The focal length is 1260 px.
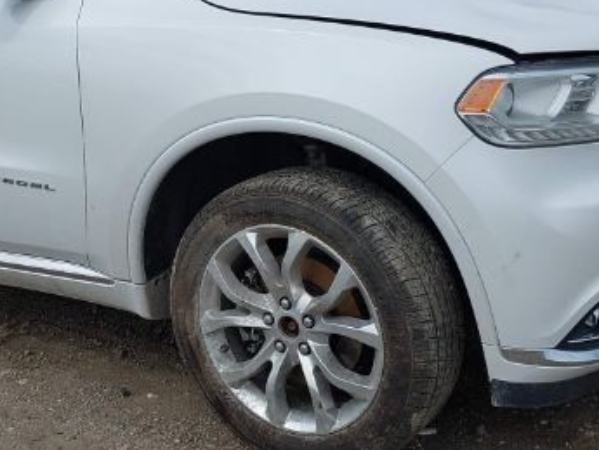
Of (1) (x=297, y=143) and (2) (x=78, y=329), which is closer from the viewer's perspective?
(1) (x=297, y=143)

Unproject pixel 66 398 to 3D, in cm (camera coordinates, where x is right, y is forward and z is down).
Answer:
(-75, 406, 56)

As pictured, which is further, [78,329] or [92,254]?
[78,329]

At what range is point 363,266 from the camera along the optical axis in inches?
129

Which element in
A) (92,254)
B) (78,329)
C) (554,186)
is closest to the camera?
(554,186)

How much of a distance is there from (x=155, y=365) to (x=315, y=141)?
1.22 m

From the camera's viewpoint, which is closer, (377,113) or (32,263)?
(377,113)

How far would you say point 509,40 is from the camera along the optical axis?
10.5 feet

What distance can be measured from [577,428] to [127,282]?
1.41 metres

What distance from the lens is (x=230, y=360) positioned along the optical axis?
3621 millimetres

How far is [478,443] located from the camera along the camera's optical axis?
12.5 ft

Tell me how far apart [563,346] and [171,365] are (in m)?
1.52

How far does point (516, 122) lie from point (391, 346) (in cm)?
65

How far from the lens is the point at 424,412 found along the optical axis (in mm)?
3358

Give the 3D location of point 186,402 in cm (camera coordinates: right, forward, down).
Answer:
(-36, 405, 57)

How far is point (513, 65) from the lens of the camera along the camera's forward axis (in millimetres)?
3181

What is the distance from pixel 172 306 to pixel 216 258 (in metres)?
0.25

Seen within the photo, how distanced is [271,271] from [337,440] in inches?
19.0

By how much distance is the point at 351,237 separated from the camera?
3.28 meters

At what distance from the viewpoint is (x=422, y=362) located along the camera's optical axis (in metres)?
3.29

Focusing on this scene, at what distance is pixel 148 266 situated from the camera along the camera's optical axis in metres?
3.78

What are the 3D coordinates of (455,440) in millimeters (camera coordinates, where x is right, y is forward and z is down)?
(457, 3829, 634)

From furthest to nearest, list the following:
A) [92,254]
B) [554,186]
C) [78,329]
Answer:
[78,329] > [92,254] > [554,186]
